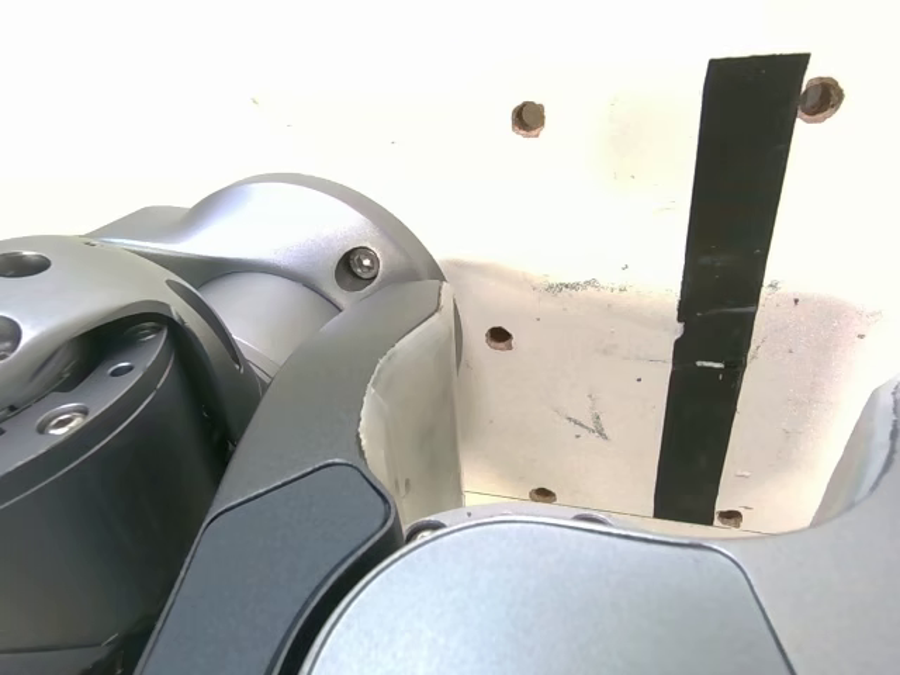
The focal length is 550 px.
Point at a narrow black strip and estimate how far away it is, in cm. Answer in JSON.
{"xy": [731, 281], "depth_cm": 14.6}
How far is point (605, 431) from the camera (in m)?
0.184
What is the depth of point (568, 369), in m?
0.174
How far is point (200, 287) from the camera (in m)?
0.152
